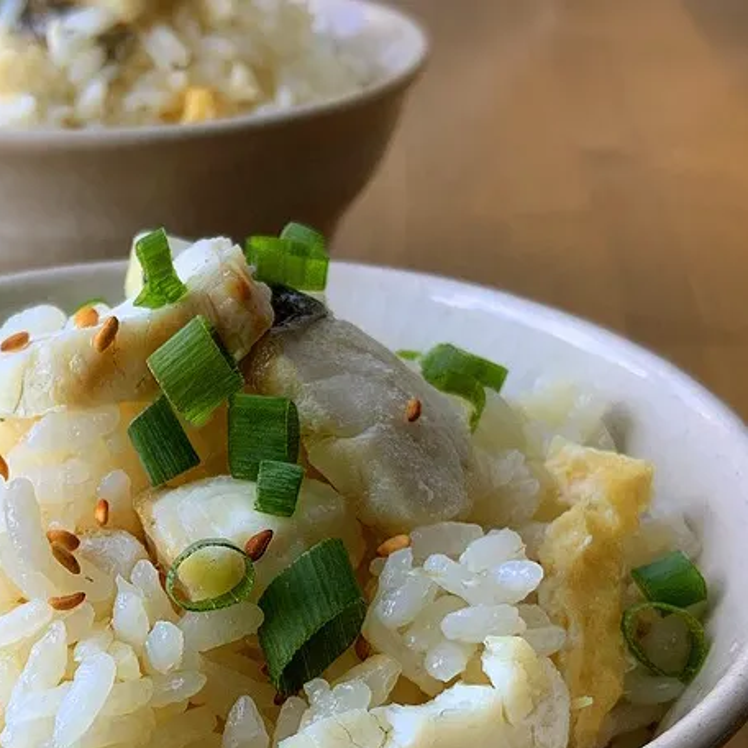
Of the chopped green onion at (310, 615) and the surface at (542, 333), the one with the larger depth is the surface at (542, 333).
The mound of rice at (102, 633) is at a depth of 209 mm.
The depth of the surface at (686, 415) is 235 mm.
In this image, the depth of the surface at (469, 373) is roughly 241 mm.
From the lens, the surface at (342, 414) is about 214 mm away.
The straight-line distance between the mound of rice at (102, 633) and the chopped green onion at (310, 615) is 22 mm.
